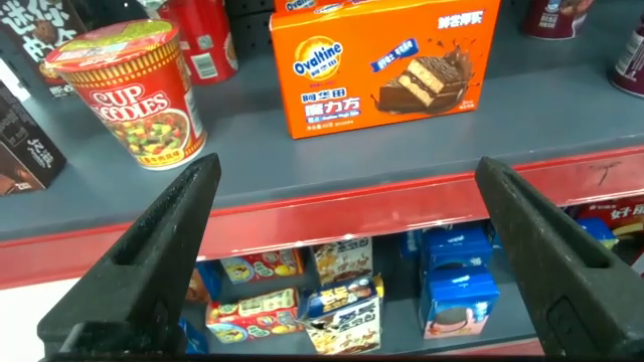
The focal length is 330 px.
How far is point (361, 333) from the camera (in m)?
0.516
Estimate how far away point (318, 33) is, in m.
0.248
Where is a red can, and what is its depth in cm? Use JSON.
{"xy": [555, 18], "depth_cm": 38.5}
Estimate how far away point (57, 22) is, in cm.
38.1
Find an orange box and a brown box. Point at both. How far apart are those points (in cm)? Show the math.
Orange box: pixel (383, 59), depth ≈ 26.9 cm
Brown box: pixel (32, 160), depth ≈ 29.0 cm
Difference in the image plane ≈ 31.6 cm
Depth difference = 29.0 - 26.9 = 2.1 cm
Straight-line distance = sqrt(difference in the image plane^2 + depth difference^2) = sqrt(31.6^2 + 2.1^2) = 31.7 cm
